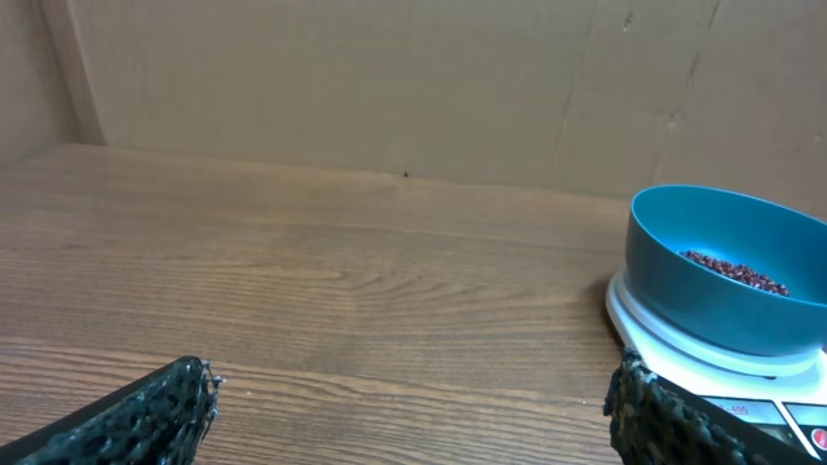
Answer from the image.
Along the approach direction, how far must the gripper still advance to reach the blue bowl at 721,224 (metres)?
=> 0.277
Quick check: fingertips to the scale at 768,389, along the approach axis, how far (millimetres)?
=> 138
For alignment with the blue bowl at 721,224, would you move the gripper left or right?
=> right
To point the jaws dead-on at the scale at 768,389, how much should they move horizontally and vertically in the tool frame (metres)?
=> right: 0.242, then down: 0.148
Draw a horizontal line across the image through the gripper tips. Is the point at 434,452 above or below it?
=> below
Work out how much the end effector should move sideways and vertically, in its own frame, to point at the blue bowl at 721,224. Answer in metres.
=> right: 0.282, then down: 0.088
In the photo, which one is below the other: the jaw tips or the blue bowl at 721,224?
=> the jaw tips
